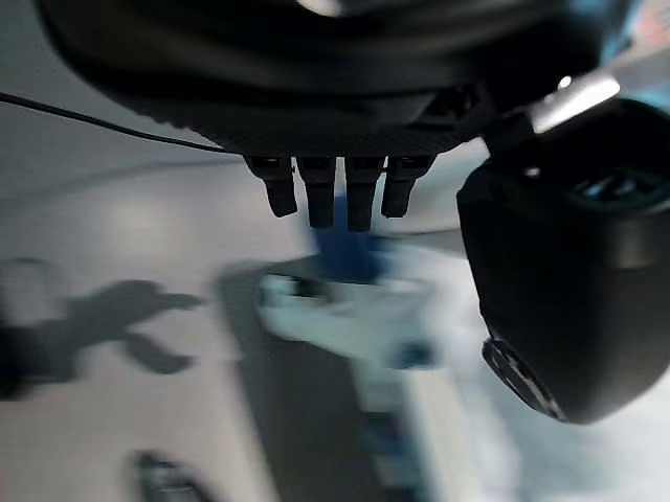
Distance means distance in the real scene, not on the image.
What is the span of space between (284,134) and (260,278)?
2.222 feet

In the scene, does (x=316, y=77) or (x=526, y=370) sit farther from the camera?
(x=526, y=370)

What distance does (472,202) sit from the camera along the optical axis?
6.8 centimetres

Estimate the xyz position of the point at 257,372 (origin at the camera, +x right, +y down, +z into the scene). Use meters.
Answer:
(-0.199, 0.237, 0.665)

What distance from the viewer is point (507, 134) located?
5.9cm

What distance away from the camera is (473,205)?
2.66 inches

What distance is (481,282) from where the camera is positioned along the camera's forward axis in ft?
0.254

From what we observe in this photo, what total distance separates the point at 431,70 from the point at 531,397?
0.297 ft

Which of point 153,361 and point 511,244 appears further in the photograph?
point 153,361

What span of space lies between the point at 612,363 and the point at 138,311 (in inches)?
27.25

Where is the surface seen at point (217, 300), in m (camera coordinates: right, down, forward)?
(-0.279, 0.083, 0.655)

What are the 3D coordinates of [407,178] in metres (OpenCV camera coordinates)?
(0.022, -0.032, 0.123)

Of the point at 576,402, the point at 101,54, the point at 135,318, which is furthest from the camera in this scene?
the point at 135,318

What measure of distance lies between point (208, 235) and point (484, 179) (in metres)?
0.671

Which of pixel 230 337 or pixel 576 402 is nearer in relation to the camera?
pixel 576 402

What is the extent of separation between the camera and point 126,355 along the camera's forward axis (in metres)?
0.572

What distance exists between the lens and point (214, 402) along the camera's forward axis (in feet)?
2.099

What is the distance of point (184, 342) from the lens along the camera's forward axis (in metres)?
0.620

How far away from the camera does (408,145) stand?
2.62 inches

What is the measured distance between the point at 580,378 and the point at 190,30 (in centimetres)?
10.1

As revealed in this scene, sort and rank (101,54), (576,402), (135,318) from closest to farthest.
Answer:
(101,54), (576,402), (135,318)

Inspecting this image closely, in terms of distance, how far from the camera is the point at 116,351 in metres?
0.565

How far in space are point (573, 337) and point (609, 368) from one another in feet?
0.035
